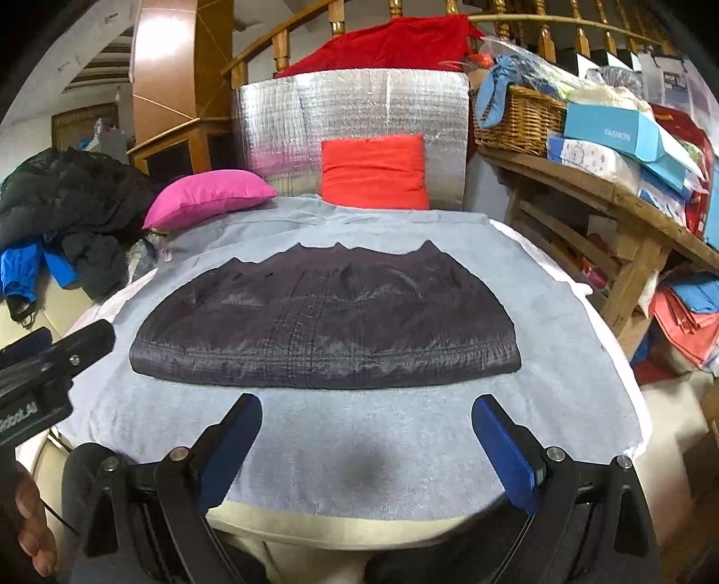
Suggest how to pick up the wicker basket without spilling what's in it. Keep it level and support its base.
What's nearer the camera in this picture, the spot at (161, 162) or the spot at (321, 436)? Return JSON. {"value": "spot at (321, 436)"}
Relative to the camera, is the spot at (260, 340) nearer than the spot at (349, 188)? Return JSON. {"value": true}
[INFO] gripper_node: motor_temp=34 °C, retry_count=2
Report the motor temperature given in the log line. The motor temperature is 34 °C.
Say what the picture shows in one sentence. The picture shows a dark piece of clothing laid out on a grey-covered surface in a cluttered room, with gripper jaws in the foreground.
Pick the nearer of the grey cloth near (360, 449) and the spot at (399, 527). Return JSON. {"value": "spot at (399, 527)"}
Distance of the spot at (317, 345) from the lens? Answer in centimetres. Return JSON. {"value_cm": 32.5}
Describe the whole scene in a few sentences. A dark garment lies spread on a grey cloth covering a rounded surface, with a pink pillow and a red one behind it. To the right, a wooden bench is piled with a basket, boxes and bags, while dark and blue clothing is heaped on the left. Black gripper parts with blue pads reach in from the bottom of the view.
